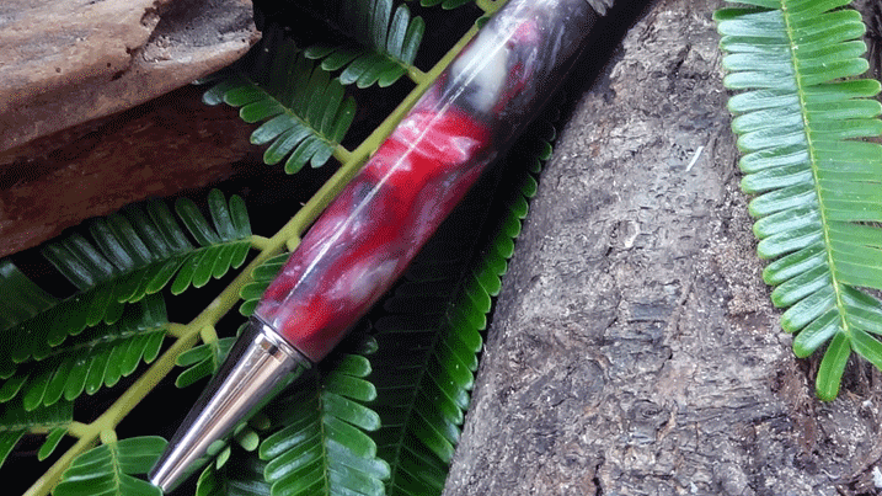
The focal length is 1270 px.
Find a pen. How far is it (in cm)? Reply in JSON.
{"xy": [549, 30], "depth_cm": 15.6}
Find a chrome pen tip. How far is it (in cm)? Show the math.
Location: (229, 400)
Edges: (155, 485), (282, 337)
Size in pixels = √((282 − 155)² + (485 − 337)²) = 195 px
True size ≈ 2.3 cm
Depth = focal length × true size ÷ size in pixels = 1270 × 2.3 ÷ 195 = 15.0 cm
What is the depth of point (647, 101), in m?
0.158
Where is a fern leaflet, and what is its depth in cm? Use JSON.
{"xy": [810, 129], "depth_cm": 14.1}
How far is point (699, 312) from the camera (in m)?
0.140
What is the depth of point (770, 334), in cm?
13.7
